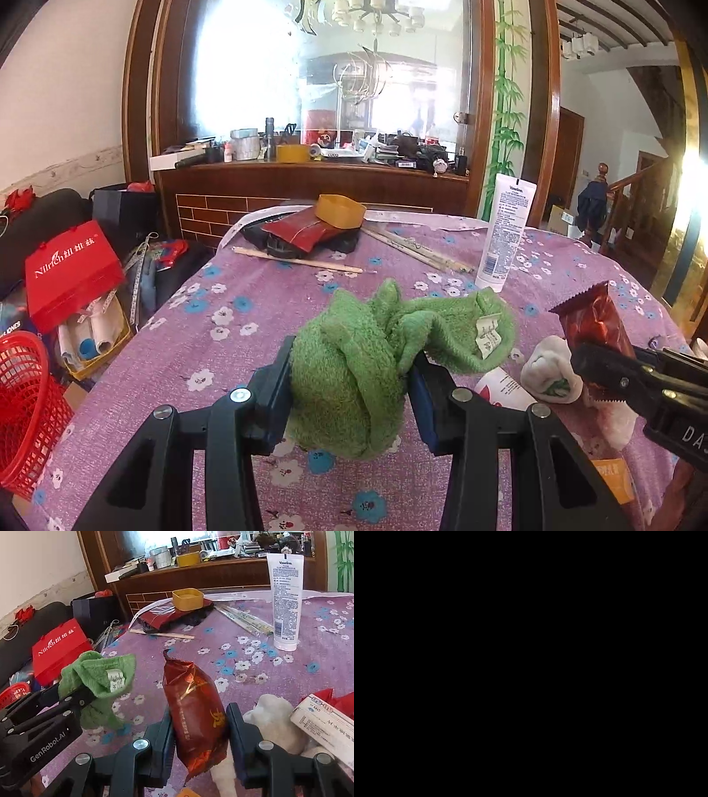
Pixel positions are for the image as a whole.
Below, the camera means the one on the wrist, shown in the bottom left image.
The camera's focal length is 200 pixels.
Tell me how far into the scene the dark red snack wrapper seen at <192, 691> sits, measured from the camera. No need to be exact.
10 cm

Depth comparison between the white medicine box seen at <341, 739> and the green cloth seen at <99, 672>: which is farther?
The green cloth

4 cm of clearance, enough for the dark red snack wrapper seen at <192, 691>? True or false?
True

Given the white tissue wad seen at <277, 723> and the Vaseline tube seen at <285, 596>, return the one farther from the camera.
The Vaseline tube

